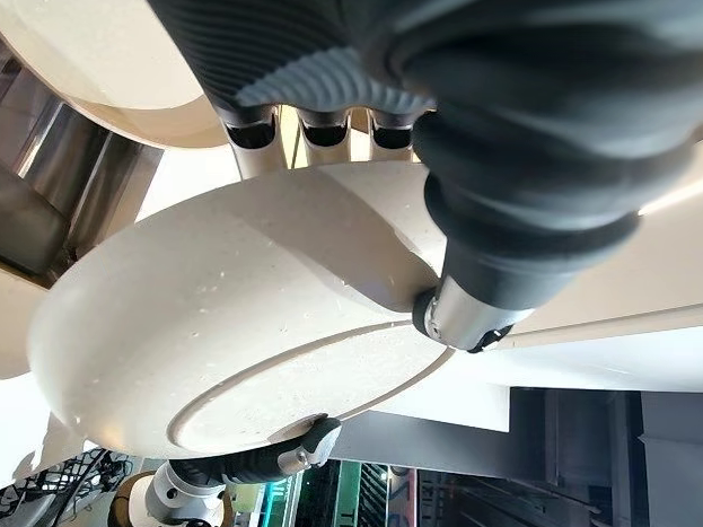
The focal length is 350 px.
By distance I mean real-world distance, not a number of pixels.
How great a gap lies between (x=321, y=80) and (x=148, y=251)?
0.065 meters

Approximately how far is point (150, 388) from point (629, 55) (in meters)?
0.140

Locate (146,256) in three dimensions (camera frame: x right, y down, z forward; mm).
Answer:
(-57, -2, 100)

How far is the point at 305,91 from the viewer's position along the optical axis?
8.1 cm

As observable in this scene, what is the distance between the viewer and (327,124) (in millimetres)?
121

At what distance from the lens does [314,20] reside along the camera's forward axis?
6.1 cm

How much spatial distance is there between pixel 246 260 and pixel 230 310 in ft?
0.056

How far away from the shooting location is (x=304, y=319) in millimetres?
118

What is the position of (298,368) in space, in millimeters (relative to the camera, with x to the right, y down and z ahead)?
(-22, 44, 145)

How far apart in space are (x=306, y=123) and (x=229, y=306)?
0.217ft

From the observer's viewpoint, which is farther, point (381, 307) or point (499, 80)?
point (381, 307)

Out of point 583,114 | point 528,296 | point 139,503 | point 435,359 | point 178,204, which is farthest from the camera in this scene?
point 139,503

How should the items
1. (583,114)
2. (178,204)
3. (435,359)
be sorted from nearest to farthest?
(583,114)
(178,204)
(435,359)

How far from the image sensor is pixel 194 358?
11.1 cm

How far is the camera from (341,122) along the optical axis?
0.123 m

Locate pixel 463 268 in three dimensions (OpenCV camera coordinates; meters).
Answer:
(0.025, 0.001, 0.077)

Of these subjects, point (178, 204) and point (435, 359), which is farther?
point (435, 359)

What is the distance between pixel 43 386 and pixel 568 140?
165mm

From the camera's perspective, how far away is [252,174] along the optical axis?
0.133 m

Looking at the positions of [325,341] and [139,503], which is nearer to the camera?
[325,341]

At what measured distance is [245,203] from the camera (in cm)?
10.0

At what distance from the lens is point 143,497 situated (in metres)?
0.335

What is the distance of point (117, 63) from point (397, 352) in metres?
0.283
